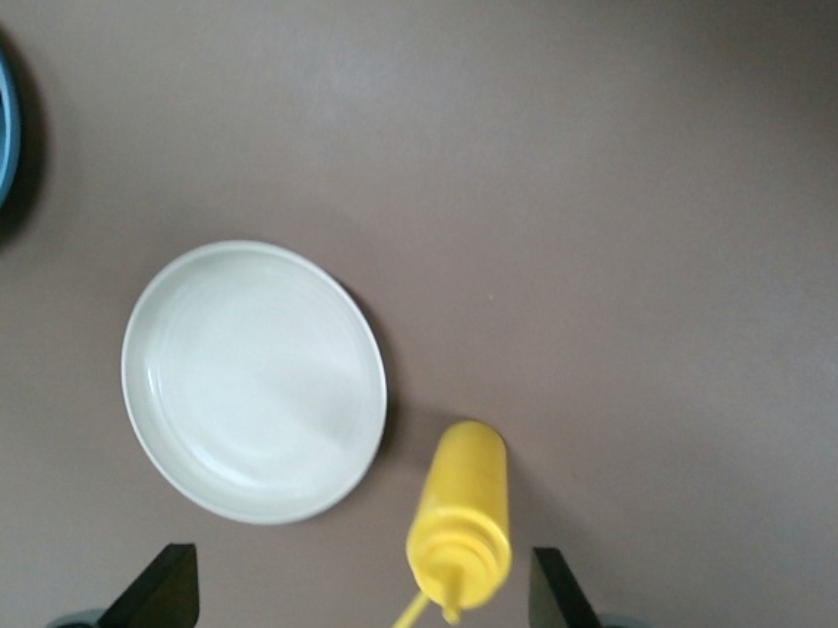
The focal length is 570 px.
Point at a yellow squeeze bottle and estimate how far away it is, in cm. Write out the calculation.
Position in the image: (459, 537)
Edges: (406, 546), (502, 581)
Apparent span = sqrt((502 - 406)^2 + (581 - 546)^2) = 102 px
Actual span: about 4.6 cm
Distance = focal length * actual span / apparent span = 570 * 4.6 / 102 = 25.7 cm
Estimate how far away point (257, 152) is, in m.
0.388
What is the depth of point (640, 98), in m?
0.335
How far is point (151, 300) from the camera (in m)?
0.398
